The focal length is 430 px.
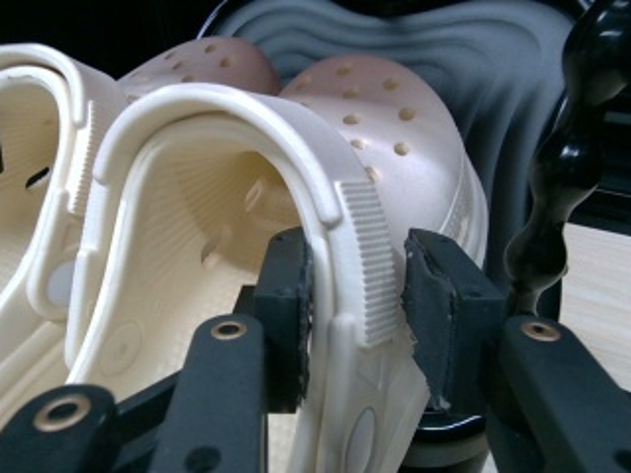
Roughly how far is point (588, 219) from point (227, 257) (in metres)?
1.104

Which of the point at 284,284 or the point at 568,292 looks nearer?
the point at 284,284

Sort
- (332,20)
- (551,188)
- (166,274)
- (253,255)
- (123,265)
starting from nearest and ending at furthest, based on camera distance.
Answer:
1. (551,188)
2. (123,265)
3. (166,274)
4. (253,255)
5. (332,20)

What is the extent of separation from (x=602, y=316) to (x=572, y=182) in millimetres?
299

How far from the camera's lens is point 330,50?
0.304m

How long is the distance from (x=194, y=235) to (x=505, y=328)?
13.5 cm

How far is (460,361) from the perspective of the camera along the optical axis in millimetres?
74

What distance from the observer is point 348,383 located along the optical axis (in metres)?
0.088

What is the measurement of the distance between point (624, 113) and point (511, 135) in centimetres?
146.7

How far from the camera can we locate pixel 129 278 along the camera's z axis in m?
0.150

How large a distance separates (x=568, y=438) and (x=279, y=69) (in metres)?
0.303

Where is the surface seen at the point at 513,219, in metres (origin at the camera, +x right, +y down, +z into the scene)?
(0.097, -0.008, 0.209)

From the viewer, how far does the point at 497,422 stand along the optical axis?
70 millimetres

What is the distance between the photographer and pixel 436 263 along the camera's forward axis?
88mm

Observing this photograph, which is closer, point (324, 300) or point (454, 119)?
point (324, 300)

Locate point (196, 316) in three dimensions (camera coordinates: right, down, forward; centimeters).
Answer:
(-5.0, 3.4, 18.0)

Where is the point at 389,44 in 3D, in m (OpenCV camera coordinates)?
(0.051, -0.132, 0.293)

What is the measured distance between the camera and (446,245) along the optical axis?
97mm

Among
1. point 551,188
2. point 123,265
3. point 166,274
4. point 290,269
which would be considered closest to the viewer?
point 290,269

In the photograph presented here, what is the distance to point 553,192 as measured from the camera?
0.353 ft

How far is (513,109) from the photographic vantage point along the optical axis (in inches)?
9.74

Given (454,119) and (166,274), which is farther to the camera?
(454,119)

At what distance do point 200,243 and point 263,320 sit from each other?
4.52 inches
